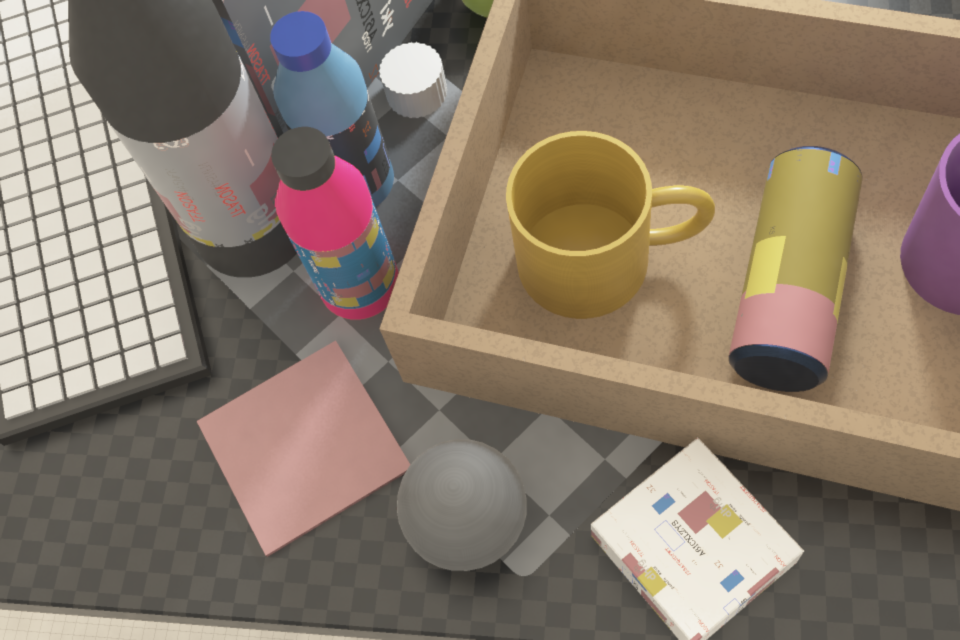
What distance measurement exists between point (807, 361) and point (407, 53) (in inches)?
12.82

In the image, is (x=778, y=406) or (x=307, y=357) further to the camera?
(x=307, y=357)

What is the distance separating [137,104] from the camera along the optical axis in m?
0.55

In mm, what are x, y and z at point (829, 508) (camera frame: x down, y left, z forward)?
(101, -188, 610)

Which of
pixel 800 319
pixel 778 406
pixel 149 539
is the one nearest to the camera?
pixel 778 406

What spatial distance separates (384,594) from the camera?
61.7 cm

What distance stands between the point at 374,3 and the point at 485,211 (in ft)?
0.49

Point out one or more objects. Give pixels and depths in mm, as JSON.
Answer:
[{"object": "bottle", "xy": [329, 98], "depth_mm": 622}]

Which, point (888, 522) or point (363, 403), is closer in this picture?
point (888, 522)

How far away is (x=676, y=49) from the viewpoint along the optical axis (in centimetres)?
71.6

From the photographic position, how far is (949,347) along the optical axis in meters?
0.64

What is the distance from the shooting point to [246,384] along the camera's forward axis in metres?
0.68

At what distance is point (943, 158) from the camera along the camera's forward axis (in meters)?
0.59

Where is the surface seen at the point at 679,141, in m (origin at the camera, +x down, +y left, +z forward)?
(-0.112, -0.125, 0.714)

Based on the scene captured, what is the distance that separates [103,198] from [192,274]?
3.08 inches

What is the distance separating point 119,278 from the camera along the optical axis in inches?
27.55

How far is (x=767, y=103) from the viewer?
71.9 cm

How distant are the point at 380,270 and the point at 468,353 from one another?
0.09 metres
